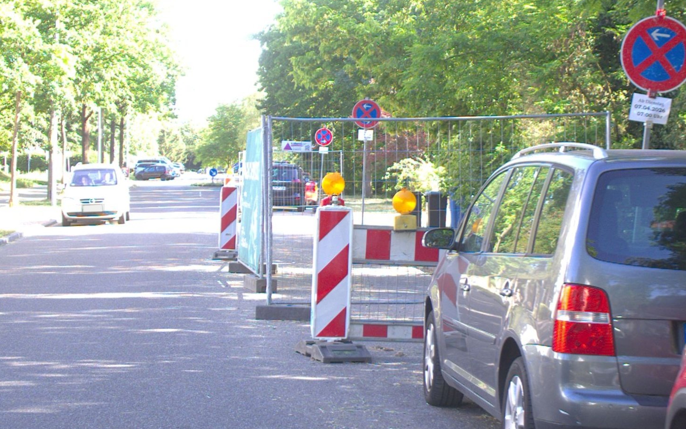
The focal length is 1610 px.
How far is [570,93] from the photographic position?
20.1m

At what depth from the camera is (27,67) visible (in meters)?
49.1

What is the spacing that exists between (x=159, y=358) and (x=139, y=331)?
85.4 inches

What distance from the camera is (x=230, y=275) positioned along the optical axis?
2224cm

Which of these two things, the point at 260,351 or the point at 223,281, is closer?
the point at 260,351

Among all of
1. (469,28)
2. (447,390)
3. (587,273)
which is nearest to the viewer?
(587,273)

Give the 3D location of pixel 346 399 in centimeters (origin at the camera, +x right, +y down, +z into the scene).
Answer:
(2, 122, 1068)

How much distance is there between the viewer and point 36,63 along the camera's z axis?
49311 millimetres

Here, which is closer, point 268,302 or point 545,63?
point 268,302

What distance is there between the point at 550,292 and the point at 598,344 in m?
0.57

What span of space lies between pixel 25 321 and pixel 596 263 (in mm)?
9794

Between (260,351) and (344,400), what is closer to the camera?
(344,400)

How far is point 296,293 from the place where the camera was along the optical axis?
1920 cm

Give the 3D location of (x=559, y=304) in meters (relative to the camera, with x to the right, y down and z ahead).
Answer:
(0.96, 0.39, 7.14)

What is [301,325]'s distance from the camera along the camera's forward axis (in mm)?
15461

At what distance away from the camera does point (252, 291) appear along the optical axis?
19.5 metres

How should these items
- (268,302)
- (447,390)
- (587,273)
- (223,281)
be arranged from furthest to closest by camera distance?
(223,281)
(268,302)
(447,390)
(587,273)

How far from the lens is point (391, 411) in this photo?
10.2 m

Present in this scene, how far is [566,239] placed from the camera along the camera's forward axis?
25.1 feet

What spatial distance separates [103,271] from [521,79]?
6657 millimetres

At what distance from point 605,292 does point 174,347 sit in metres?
6.95

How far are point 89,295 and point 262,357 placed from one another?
255 inches

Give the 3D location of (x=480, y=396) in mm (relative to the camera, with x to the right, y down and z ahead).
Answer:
(761, 1002, 8931)
